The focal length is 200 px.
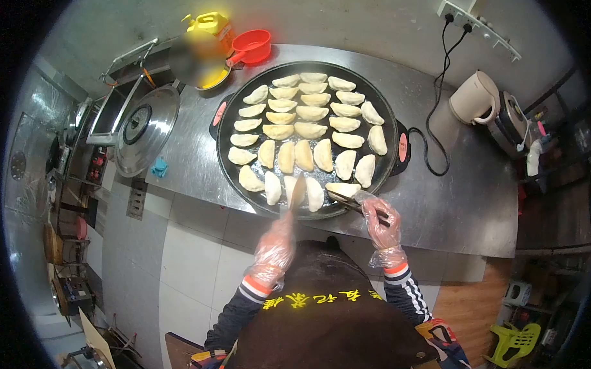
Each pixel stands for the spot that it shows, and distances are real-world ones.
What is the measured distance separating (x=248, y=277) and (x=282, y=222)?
13.1 centimetres

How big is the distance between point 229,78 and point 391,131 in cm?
67.8

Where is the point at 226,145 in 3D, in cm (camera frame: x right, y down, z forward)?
(-21.4, -12.3, 58.3)

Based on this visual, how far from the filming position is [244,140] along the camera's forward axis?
1.936 ft

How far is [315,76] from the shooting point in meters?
0.616

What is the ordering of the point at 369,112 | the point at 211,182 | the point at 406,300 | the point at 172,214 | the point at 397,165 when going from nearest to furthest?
the point at 406,300 → the point at 397,165 → the point at 369,112 → the point at 211,182 → the point at 172,214

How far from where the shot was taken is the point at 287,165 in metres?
0.559

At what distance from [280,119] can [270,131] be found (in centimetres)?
5.3

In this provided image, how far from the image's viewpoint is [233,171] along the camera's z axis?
569 mm

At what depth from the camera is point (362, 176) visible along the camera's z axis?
54.2cm

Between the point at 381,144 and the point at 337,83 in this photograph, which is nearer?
the point at 381,144

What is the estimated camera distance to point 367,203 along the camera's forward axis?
366mm

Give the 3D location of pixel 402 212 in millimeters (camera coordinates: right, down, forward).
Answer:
(351, 90, 576)

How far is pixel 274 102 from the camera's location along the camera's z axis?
612 millimetres

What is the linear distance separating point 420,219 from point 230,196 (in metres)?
0.637

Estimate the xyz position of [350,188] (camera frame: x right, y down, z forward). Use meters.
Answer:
(0.148, 0.010, 0.524)

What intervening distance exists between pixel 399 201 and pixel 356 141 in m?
0.242

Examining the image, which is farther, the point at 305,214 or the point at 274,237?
the point at 305,214

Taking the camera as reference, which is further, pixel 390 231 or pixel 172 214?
pixel 172 214

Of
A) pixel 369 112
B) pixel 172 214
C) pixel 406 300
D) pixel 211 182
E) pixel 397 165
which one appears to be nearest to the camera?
pixel 406 300

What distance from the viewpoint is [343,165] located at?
0.554 metres

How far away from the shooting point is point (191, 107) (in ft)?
2.396

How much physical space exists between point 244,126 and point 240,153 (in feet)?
0.313
